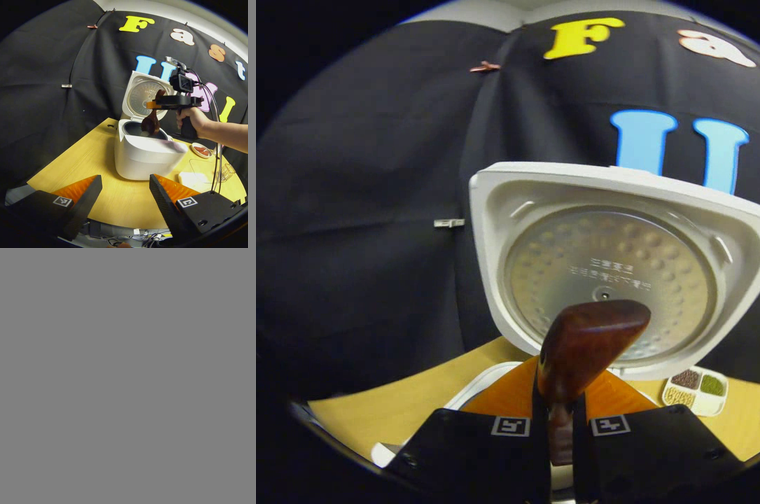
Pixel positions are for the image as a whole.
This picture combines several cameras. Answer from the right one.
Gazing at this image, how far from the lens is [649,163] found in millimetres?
402

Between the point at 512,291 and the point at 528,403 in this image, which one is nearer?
the point at 528,403

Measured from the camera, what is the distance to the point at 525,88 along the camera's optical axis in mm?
518

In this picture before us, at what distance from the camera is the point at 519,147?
1.977ft

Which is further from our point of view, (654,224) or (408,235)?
(408,235)

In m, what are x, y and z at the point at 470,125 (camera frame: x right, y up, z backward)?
(-0.161, 0.497, -0.672)

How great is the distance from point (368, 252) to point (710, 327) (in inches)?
35.71

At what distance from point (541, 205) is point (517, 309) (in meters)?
0.125

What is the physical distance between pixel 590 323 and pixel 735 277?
0.126 m

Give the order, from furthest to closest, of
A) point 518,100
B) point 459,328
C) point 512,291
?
point 459,328
point 518,100
point 512,291

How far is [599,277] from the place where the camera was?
159 millimetres

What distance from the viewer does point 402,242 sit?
778mm

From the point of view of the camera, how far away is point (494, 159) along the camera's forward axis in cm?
67.4

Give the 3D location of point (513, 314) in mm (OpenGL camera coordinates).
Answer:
(4, -74, -229)

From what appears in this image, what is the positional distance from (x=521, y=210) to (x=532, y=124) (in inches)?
21.42

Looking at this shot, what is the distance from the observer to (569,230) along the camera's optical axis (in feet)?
0.504

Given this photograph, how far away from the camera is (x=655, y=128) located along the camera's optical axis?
0.362 meters

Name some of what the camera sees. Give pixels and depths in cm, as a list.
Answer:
- lid [625,265]: 14.2 cm
